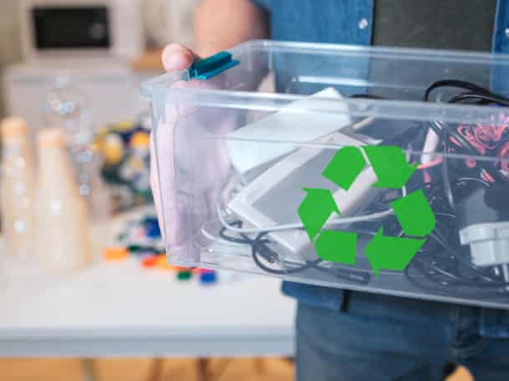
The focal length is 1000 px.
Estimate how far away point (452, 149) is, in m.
0.720
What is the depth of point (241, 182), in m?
0.774
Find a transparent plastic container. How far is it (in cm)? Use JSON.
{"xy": [384, 172], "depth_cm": 71.4}
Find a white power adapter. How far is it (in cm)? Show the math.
Location: (289, 193)
Opposite edges: (246, 224), (363, 144)
Apparent span = √((363 − 246)² + (224 − 144)²) = 142 px
Actual span ≈ 10.6 cm
Distance from the camera = focal length × actual span / apparent span = 1000 × 10.6 / 142 = 74.6 cm
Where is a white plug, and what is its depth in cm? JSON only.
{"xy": [497, 242], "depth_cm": 71.4}
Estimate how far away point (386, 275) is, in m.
0.741
